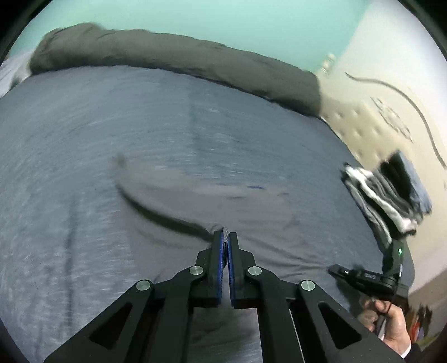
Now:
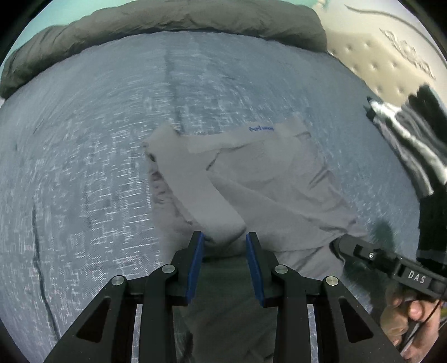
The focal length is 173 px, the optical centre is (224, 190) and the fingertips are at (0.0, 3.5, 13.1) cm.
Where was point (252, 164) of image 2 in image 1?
[248, 209]
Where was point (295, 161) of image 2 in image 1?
[275, 211]
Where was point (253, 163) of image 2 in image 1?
[248, 208]
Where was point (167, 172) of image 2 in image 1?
[190, 206]
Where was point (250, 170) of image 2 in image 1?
[246, 213]
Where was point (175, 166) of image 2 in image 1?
[198, 203]
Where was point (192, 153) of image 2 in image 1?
[208, 196]
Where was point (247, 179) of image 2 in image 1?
[243, 219]
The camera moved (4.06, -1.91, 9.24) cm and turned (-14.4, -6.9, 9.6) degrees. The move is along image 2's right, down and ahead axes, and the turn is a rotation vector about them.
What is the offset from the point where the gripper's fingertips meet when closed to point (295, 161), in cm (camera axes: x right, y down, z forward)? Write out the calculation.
Match in image 1: (275, 211)
Lens distortion: small
Without the rotation = (275, 211) rotated by (14.4, 6.9, -9.6) degrees = (298, 156)
Parallax in y = 156 − 161 = -5 px, too small to triangulate
Depth by eye ≈ 20.8 cm
Right of the camera ≈ 9.2 cm
Down from the camera ≈ -3.8 cm
Offset = (right, down, depth) − fingertips = (9.2, -3.8, 20.8) − (0.0, 3.5, 13.1) = (9.2, -7.3, 7.7) cm
Between the fingers? no
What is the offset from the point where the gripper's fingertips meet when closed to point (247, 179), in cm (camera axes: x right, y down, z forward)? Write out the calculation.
Match in image 1: (243, 219)
Lens distortion: small
Without the rotation = (243, 219) rotated by (14.4, 6.9, -9.6) degrees = (265, 170)
Parallax in x = 265 − 247 = 18 px
Pixels from centre = 265 − 224 = 41 px
Depth = (focal length × move right − pixels from centre × move ahead) ÷ parallax = (173 × 4.06 − 41 × 9.24) ÷ 18 = (702.38 − 378.84) ÷ 18 = 323.54 ÷ 18 = 18.0 cm
Right of the camera = (x − centre x) × depth ÷ focal length = (247 − 224) × 18.0 ÷ 173 = 2.4 cm
Down from the camera = (y − centre y) × depth ÷ focal length = (179 − 190) × 18.0 ÷ 173 = -1.1 cm
Offset = (right, down, depth) − fingertips = (2.4, -1.1, 18.0) − (0.0, 3.5, 13.1) = (2.4, -4.6, 4.9) cm
Between the fingers? no
